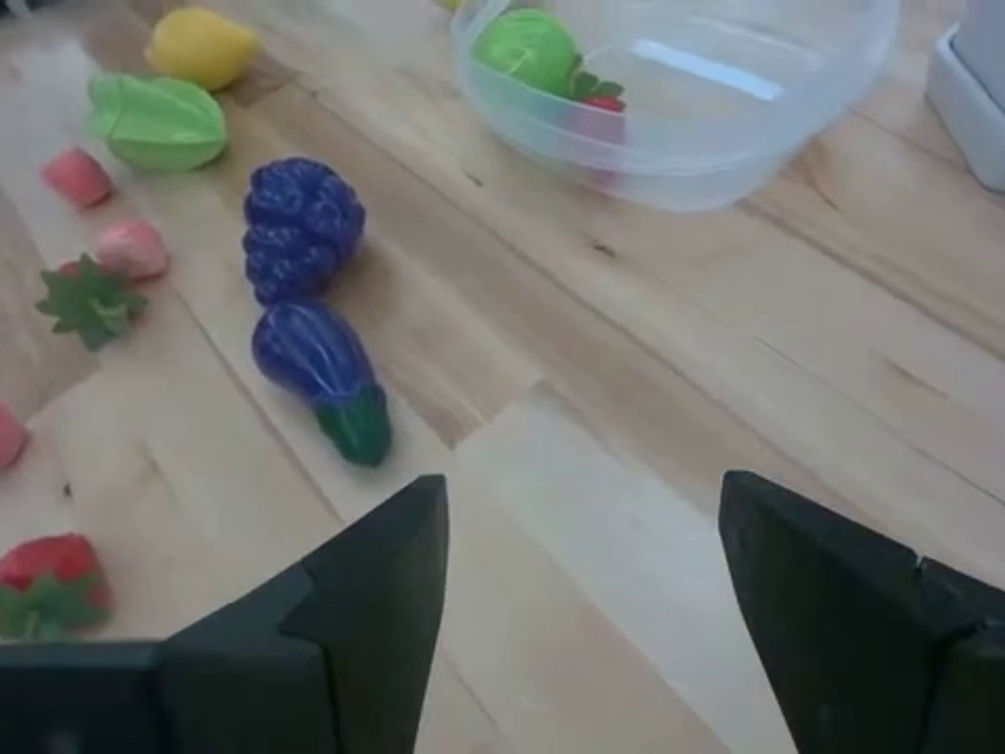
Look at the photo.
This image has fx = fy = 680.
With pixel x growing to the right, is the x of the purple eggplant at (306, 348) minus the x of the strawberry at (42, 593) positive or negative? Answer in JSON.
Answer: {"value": "positive"}
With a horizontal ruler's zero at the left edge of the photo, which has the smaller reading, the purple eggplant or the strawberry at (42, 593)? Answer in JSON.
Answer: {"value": "the strawberry"}
